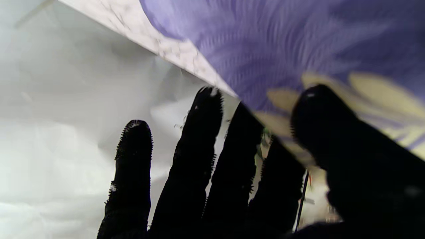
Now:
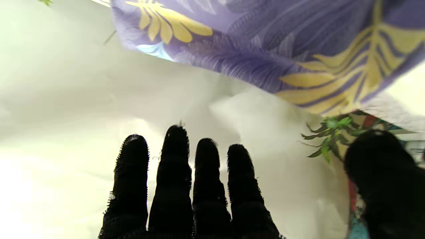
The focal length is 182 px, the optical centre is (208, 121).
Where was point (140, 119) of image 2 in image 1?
[68, 127]
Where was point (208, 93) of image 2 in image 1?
[150, 97]
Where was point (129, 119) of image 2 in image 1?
[52, 127]
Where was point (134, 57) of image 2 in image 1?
[61, 51]
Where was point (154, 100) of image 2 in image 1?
[87, 104]
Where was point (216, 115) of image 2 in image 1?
[159, 120]
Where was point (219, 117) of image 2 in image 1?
[162, 122]
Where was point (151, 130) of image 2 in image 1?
[82, 143]
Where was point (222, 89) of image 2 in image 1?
[166, 94]
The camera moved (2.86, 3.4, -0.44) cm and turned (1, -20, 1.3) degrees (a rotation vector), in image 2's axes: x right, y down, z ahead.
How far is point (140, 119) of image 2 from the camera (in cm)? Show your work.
Same point in image 1: (68, 127)
Lens distortion: small
With the camera's turn undone = (68, 127) rotated by (-1, 20, -1.3) degrees = (150, 131)
Parallax in y = 131 - 119 = 12 px
Pixels from centre = 131 - 121 = 10 px
Depth = (focal length * move down - pixels from centre * move ahead) / parallax = (182 * 3.4 - 10 * (-0.44)) / 12 = (618.8 - (-4.4)) / 12 = 623.2 / 12 = 51.9 cm
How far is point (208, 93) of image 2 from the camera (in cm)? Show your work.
Same point in image 1: (150, 97)
Lens distortion: small
With the camera's turn undone = (150, 97) rotated by (-1, 20, -1.3) degrees = (215, 102)
Parallax in y = 102 - 93 = 9 px, too small to triangulate
Estimated depth: about 67.8 cm
